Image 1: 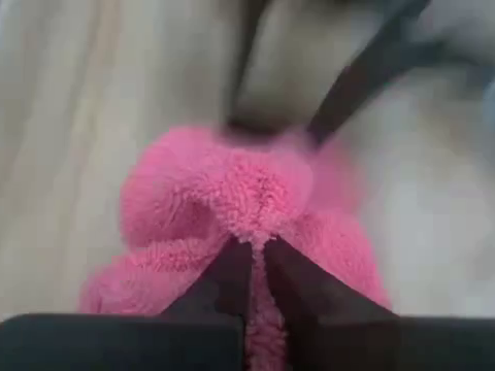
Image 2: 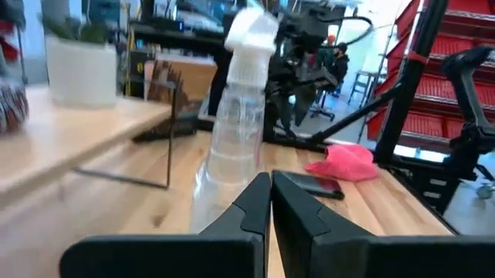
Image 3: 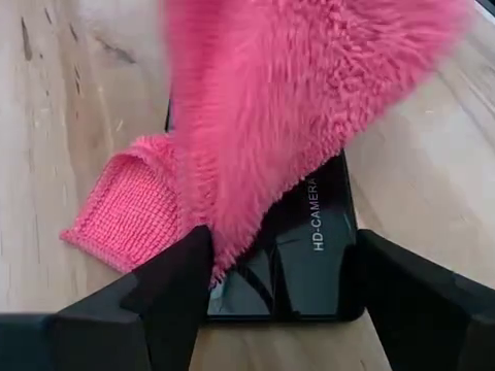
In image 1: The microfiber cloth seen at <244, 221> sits 9.8 cm from the camera.
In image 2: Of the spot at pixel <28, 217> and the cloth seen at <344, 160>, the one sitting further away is the cloth seen at <344, 160>.
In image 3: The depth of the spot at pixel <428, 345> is 6.7 cm.
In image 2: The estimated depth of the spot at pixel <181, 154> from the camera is 60.5 cm.
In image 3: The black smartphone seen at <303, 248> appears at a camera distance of 10.8 cm.
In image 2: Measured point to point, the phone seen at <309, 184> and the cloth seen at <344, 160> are 13.0 cm apart.
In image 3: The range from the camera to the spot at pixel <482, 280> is 10.9 cm.
